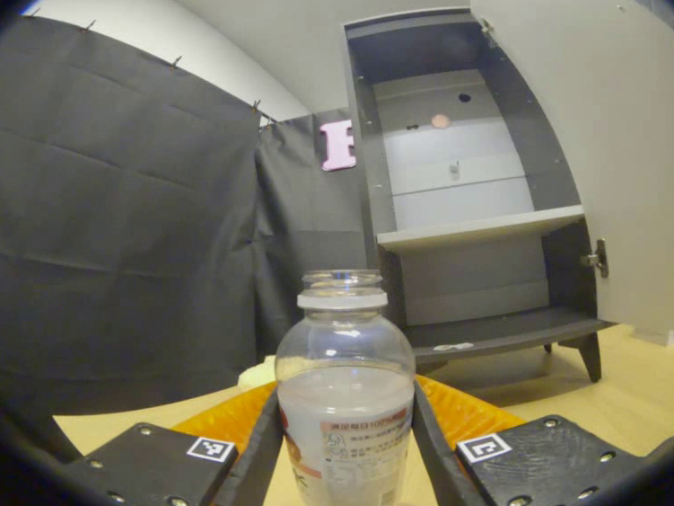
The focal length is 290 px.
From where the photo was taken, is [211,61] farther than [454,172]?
Yes

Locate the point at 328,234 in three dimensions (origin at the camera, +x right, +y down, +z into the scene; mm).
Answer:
(-34, -90, 1209)

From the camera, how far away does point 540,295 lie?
0.581 m

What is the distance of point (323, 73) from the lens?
243.5 centimetres

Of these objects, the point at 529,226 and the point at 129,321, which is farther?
the point at 129,321

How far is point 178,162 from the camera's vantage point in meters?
0.992

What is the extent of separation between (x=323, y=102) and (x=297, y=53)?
88.9 centimetres

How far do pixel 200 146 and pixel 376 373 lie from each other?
132.1 cm

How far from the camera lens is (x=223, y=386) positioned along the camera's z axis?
95.6 cm

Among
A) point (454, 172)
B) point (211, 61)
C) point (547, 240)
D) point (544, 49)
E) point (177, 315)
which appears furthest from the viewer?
point (211, 61)

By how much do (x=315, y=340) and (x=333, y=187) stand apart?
1.251 meters

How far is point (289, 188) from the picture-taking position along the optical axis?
4.357 feet

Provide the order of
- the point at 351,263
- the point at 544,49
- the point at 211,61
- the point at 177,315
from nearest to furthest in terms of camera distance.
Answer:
the point at 544,49, the point at 177,315, the point at 351,263, the point at 211,61

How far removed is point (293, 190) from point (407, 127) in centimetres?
70.8

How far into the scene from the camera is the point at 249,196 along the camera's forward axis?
132.7cm

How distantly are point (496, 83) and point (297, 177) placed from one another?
3.332 feet

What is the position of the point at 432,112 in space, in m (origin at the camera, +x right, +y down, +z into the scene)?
(0.288, -0.478, 0.738)

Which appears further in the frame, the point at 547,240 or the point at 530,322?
the point at 547,240

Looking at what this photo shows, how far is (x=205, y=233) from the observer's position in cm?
107.9

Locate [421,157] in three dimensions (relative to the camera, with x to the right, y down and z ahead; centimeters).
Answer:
(23.7, -30.1, 73.8)

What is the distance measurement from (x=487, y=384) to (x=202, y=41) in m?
2.843

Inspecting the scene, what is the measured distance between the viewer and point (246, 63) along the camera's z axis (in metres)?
2.016

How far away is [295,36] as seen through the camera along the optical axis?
1886 millimetres
